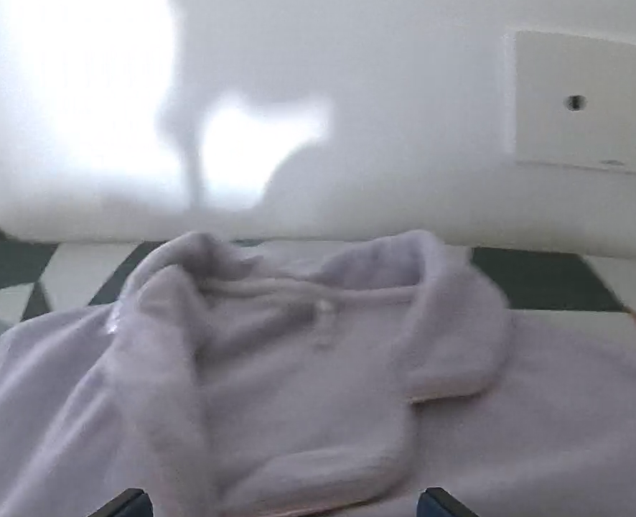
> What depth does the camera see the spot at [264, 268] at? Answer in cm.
approximately 30.9 centimeters
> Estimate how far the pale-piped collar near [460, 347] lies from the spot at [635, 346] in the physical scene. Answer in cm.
approximately 11.4 centimeters
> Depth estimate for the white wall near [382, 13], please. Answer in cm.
approximately 31.4 centimeters
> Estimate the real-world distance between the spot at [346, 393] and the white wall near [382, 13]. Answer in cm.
approximately 23.2 centimeters
